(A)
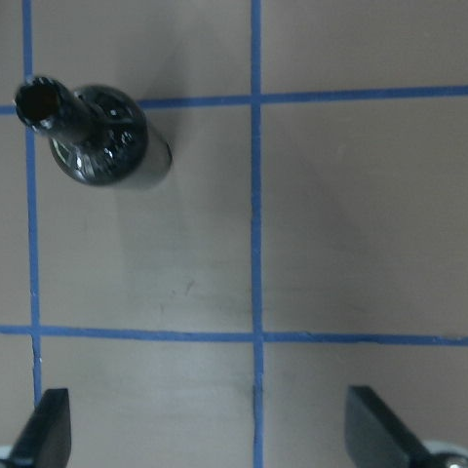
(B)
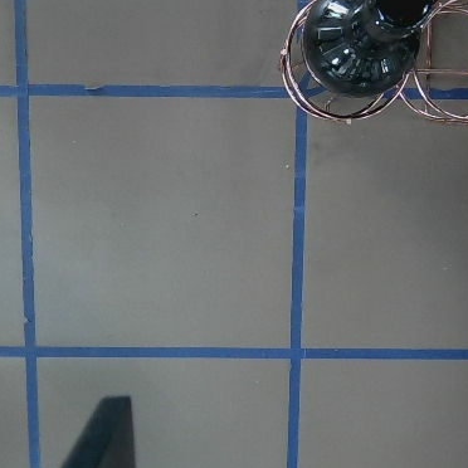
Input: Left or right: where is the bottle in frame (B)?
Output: right
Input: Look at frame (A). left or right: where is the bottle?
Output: left
